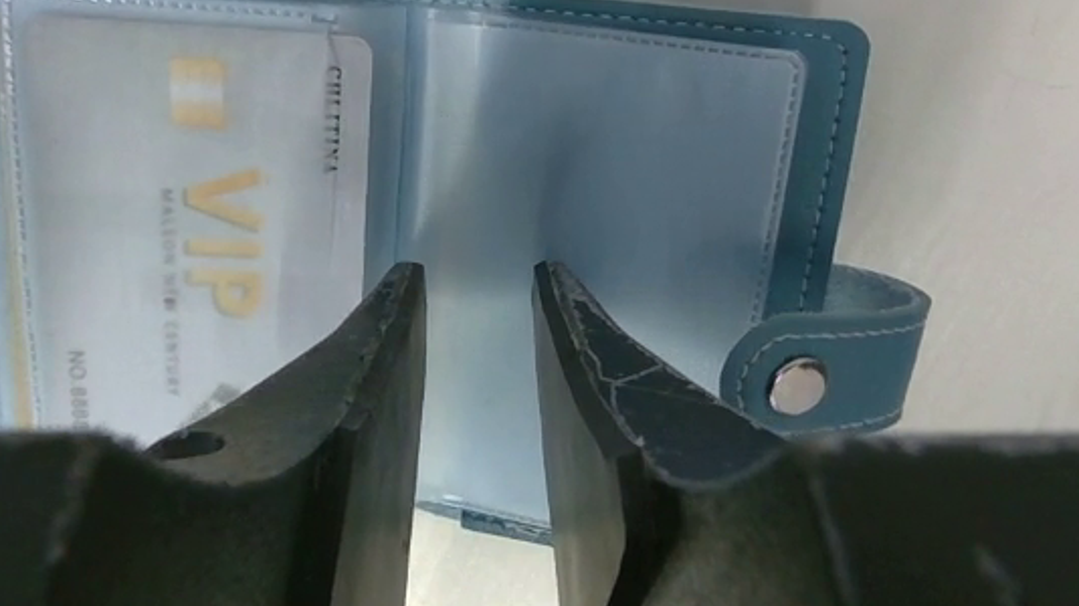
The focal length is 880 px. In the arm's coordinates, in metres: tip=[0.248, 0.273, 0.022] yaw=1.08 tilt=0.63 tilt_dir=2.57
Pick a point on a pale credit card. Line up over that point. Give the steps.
Pale credit card: pixel (190, 126)
Spot straight below the gripper: (475, 263)
Gap right in the picture ~ -0.048 m
Gap up in the picture ~ 0.026 m
Picture right, in the arm's axes = (cos(yaw), sin(yaw)) = (cos(1.08), sin(1.08)) = (0.471, 0.882)
Picture up, in the arm's axes = (-sin(yaw), cos(yaw)) = (-0.882, 0.471)
Move = gap right * picture right + gap up * picture up = -0.048 * (0.471, 0.882) + 0.026 * (-0.882, 0.471) = (-0.046, -0.030) m
Goal = tip + move = (0.248, 0.273) + (-0.046, -0.030) = (0.202, 0.243) m
Length of the move = sqrt((-0.046)**2 + (-0.030)**2) = 0.055 m
Already lined up (within 0.02 m)? 0.055 >= 0.02, so no
